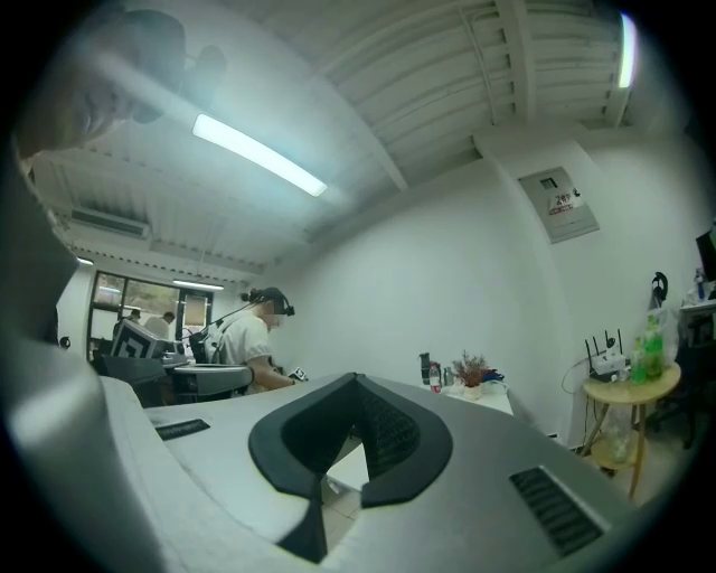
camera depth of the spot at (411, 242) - 1.92 m.
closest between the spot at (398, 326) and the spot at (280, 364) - The spot at (398, 326).
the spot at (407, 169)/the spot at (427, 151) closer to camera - The spot at (427, 151).
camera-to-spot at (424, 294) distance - 1.72 m.
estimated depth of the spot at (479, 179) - 1.51 m.
